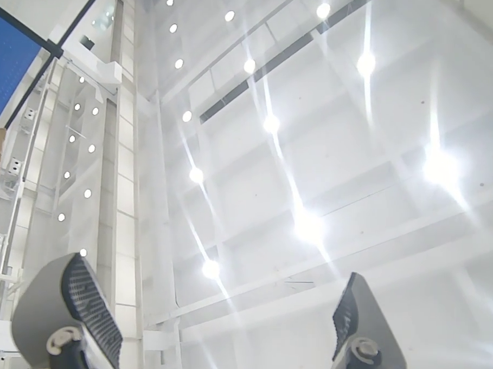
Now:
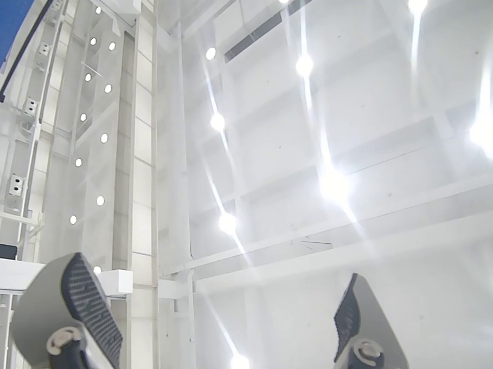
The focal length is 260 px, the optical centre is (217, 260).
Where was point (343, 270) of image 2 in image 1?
[326, 307]
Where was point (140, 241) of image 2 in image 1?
[123, 292]
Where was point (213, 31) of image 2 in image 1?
[188, 97]
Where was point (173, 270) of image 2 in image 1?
[159, 319]
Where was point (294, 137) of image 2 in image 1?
[267, 186]
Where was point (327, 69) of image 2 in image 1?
[291, 126]
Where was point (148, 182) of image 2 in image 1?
[131, 233]
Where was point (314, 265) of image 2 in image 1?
[299, 305]
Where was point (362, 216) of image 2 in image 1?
[338, 254]
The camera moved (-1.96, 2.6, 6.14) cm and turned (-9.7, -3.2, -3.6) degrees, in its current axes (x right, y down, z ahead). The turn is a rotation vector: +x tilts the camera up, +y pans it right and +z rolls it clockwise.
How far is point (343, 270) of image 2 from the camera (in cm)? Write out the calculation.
In image 1: (326, 307)
Lens distortion: small
With the camera's turn undone = (326, 307) rotated by (9.7, 3.2, 3.6) degrees = (339, 270)
Parallax in x = 339 - 343 = -4 px, too small to triangulate
Depth by eye ≈ 570.4 cm
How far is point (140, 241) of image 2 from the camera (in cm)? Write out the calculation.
In image 1: (123, 292)
Lens distortion: small
With the camera's turn undone = (123, 292) rotated by (9.7, 3.2, 3.6) degrees = (139, 242)
Parallax in x = 139 - 140 = -1 px, too small to triangulate
Depth by eye ≈ 823.6 cm
